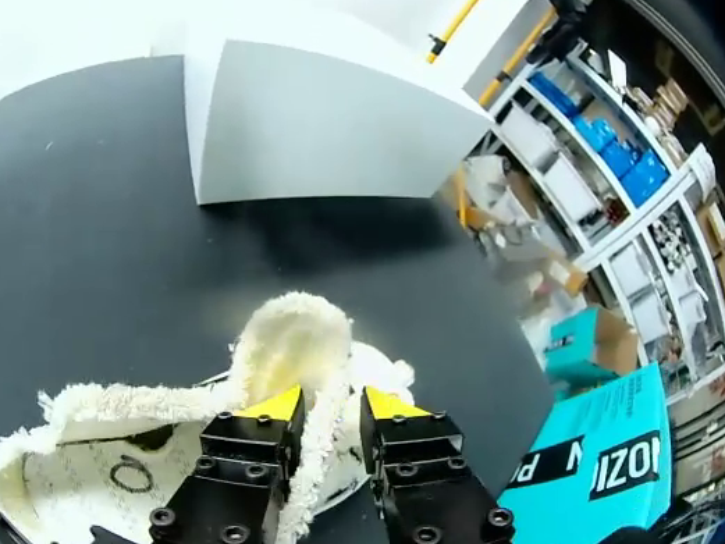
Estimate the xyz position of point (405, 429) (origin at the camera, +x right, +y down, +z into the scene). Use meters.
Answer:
(0.015, 0.050, 0.084)

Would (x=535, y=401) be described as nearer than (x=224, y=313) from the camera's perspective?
No

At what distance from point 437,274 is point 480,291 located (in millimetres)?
70

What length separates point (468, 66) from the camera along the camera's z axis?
146.3 centimetres

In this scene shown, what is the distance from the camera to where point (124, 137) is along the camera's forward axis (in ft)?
0.684

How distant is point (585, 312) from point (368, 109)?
4.921 ft

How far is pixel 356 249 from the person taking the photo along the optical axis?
10.64 inches

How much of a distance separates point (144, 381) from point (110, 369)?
0.98 inches

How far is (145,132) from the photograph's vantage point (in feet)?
0.734

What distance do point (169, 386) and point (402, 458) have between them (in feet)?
0.472

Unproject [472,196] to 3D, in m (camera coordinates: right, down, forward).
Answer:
(0.848, -0.576, 2.098)

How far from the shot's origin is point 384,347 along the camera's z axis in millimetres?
229

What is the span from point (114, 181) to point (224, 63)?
156mm

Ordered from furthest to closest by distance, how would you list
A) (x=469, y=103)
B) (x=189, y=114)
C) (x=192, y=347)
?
(x=469, y=103)
(x=189, y=114)
(x=192, y=347)

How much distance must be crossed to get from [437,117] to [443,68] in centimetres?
173.5

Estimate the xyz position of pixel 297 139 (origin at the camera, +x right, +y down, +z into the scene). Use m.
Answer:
(-0.049, -0.103, 0.208)

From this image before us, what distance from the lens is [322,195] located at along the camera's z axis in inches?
11.17

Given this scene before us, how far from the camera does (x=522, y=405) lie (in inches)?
10.78

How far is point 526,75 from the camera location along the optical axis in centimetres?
142.6

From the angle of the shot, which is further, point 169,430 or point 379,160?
point 379,160

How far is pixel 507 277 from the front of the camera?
1.473 meters

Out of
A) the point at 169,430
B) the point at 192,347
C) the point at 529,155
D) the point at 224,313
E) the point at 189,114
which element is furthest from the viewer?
the point at 529,155

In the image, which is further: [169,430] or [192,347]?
[192,347]
